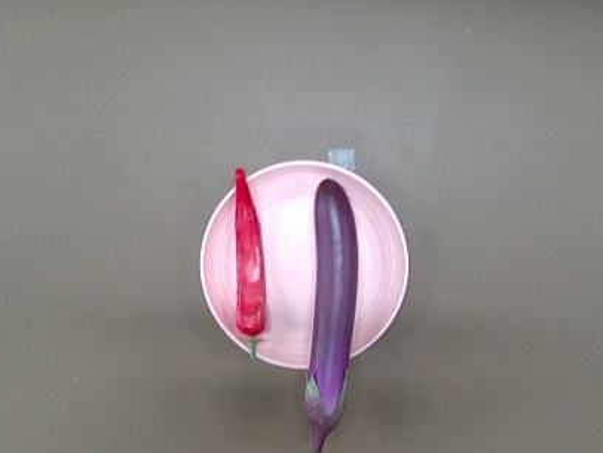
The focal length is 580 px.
As seen in the frame, should the pink plate at (x=284, y=187) be carried up or down to reach the red chili pepper? Format: JSON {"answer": "down"}
I need to know whether the eggplant is narrow enough for fingers that open to 2 cm. Is it? Format: JSON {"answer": false}
If the eggplant at (x=336, y=236) had to go to where the red chili pepper at (x=251, y=269) is, what would the move be in the camera's left/right, up/down and forward/back directions? In cm, please. Count right and down and forward as positive. Format: JSON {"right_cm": -7.9, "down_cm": 3.0, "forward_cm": 2.6}
